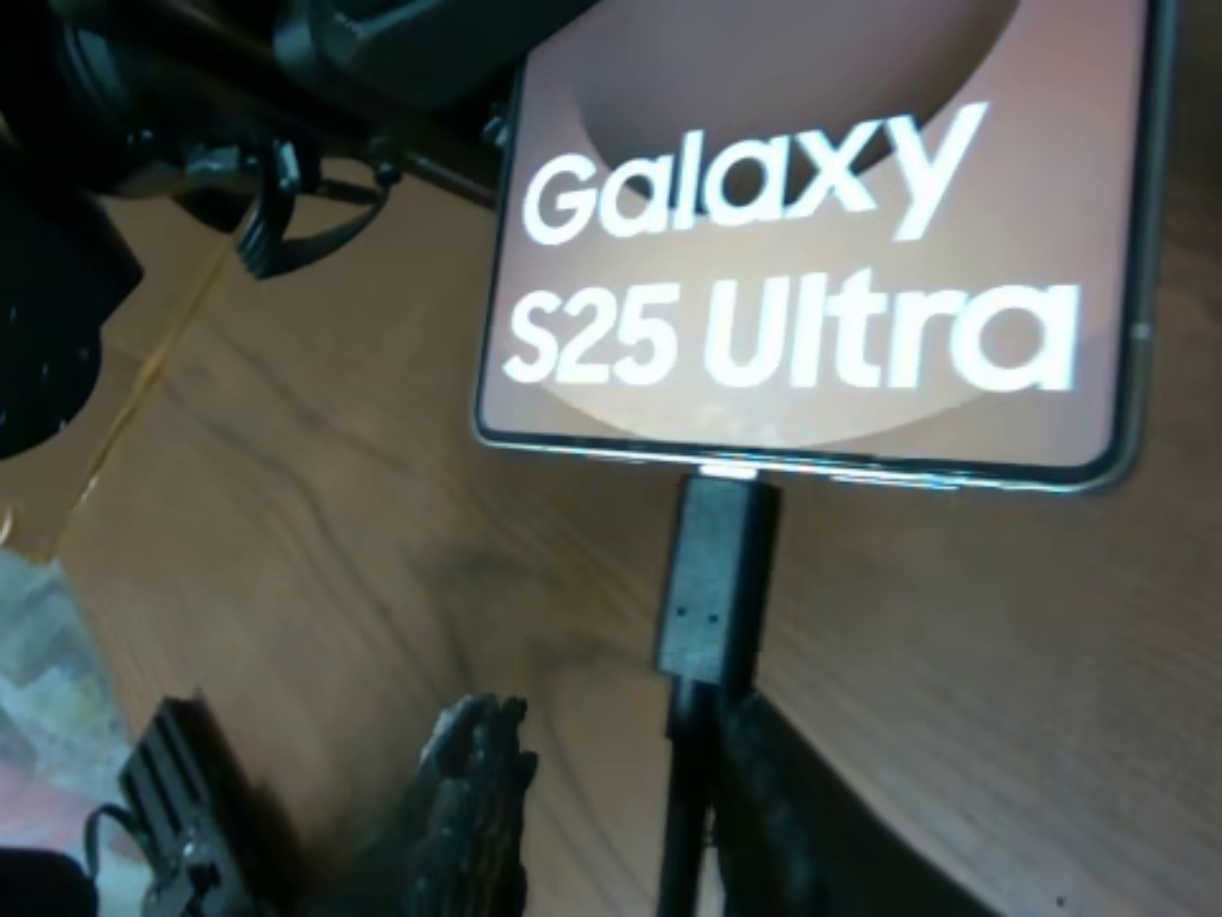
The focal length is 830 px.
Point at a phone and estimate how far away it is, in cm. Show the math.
Position in the image: (831, 189)
Edges: (502, 199), (1155, 252)
Span in pixels = √((1155 - 502)² + (252 - 199)²) = 655 px
Real span ≈ 7.4 cm
Depth = focal length × real span / span in pixels = 830 × 7.4 / 655 = 9.4 cm
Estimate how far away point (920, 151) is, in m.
0.083
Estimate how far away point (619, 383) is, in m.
0.096
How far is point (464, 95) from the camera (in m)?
0.128
